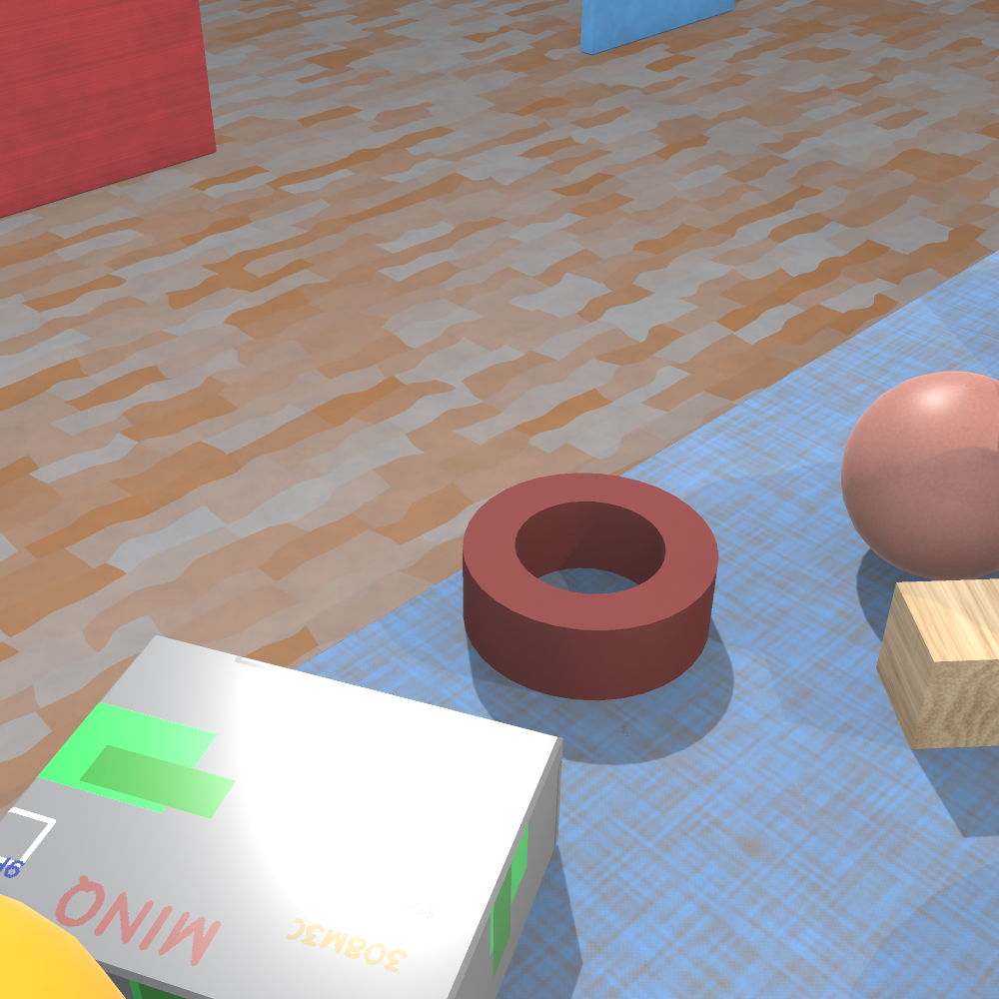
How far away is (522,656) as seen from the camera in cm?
27.1

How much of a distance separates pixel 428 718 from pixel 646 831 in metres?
0.048

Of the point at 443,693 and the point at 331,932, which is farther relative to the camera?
the point at 443,693

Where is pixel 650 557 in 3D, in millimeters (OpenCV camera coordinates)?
(33, 13, 294)

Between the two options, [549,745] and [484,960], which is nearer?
[484,960]

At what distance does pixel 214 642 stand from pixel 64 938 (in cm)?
135.8

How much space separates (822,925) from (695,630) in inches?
2.63

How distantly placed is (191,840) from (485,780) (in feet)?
0.155

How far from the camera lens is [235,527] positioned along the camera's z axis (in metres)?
1.661

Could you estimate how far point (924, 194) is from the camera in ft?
8.287

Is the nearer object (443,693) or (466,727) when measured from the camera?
(466,727)

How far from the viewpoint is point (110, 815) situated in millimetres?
212

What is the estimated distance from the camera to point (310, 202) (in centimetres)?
247.0

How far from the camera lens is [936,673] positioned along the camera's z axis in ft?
0.822

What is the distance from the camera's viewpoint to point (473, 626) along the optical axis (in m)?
0.282

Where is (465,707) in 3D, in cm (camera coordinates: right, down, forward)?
(-0.7, 4.2, 27.1)

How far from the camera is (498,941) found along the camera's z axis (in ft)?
0.684
